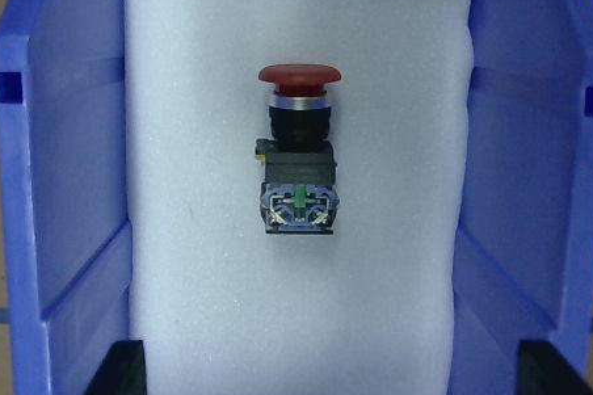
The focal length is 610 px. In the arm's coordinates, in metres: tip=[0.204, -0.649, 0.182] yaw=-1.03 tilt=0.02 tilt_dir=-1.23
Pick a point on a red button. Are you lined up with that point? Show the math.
Red button: pixel (299, 80)
Spot straight below the gripper: (313, 226)
Error right in the image ~ -0.005 m
Error up in the image ~ 0.069 m
Image right, in the arm's axes = (cos(yaw), sin(yaw)) = (cos(-1.03), sin(-1.03)) = (0.515, -0.857)
Image up, in the arm's axes = (-sin(yaw), cos(yaw)) = (0.857, 0.515)
Move = error right * image right + error up * image up = -0.005 * (0.515, -0.857) + 0.069 * (0.857, 0.515) = (0.057, 0.040) m
Goal = tip + move = (0.204, -0.649) + (0.057, 0.040) = (0.261, -0.609) m
Length of the move = sqrt(0.057**2 + 0.040**2) = 0.070 m
Lined up (within 0.02 m)? 0.070 >= 0.02, so no
